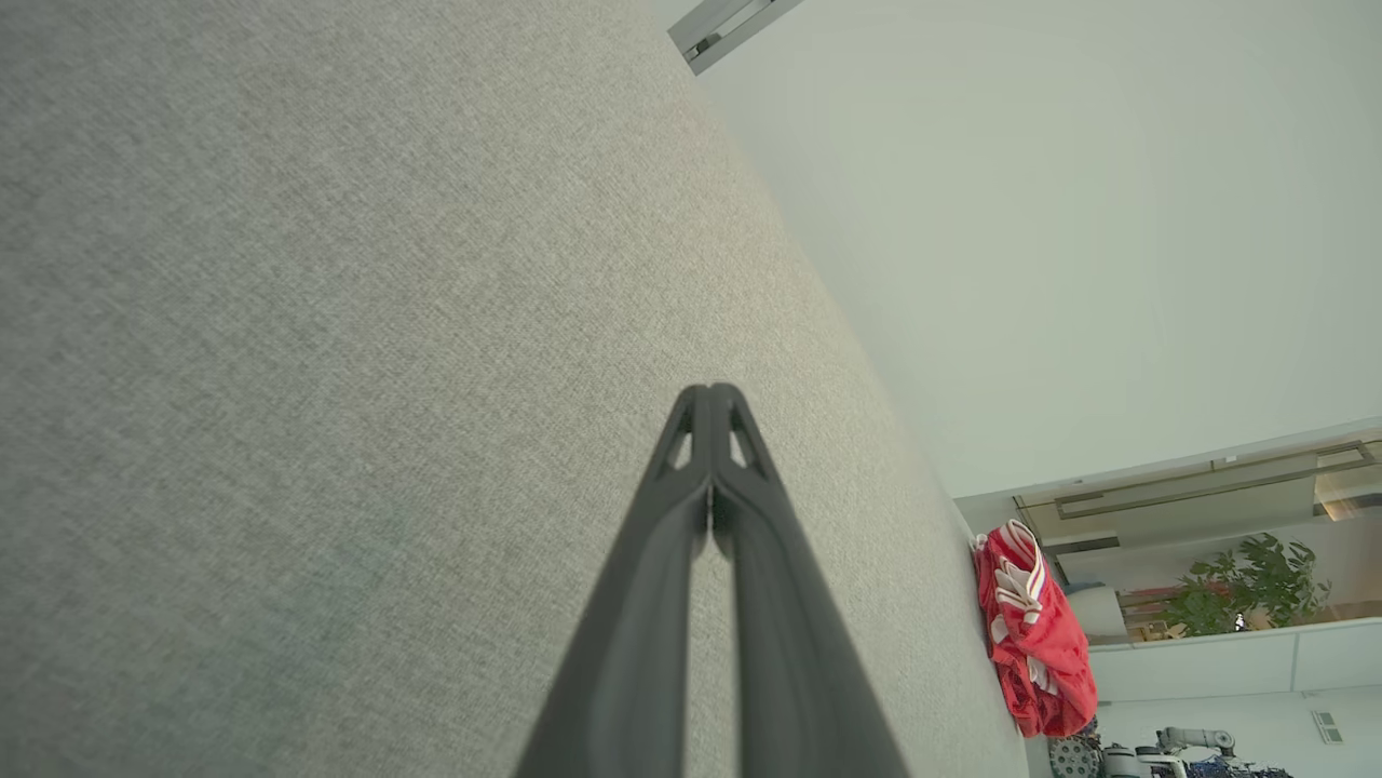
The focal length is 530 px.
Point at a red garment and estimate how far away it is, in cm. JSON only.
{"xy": [1039, 646], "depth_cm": 48.2}
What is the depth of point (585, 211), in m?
0.206
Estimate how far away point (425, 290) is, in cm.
14.9
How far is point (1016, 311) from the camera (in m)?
0.764
